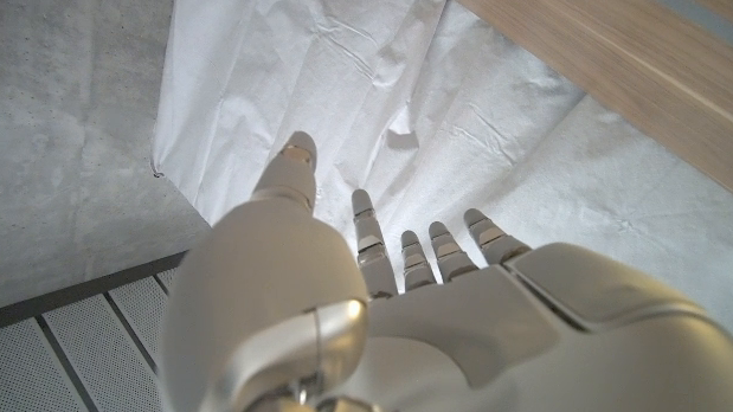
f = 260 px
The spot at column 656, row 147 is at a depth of 42 cm.
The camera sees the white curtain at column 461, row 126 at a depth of 53 cm.
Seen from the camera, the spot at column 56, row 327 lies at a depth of 101 cm.
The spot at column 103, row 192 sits 102 cm from the camera.
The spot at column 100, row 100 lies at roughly 84 cm from the camera.
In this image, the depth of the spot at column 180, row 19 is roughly 77 cm.
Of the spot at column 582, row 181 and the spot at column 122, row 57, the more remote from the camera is the spot at column 122, row 57.
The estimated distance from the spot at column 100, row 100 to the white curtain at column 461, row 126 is 108 cm.
